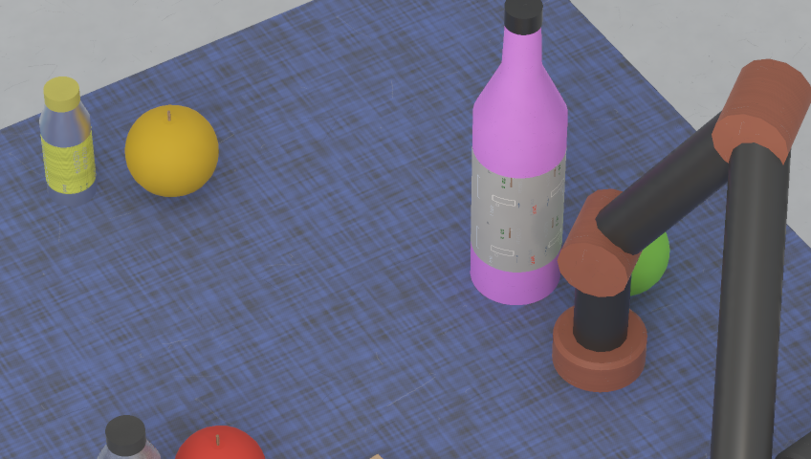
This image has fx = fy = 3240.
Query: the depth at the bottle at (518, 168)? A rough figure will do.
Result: approx. 258 centimeters
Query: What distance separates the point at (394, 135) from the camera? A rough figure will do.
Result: approx. 283 centimeters
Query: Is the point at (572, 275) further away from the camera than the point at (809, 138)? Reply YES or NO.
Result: NO
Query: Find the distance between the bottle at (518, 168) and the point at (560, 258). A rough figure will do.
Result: approx. 9 centimeters
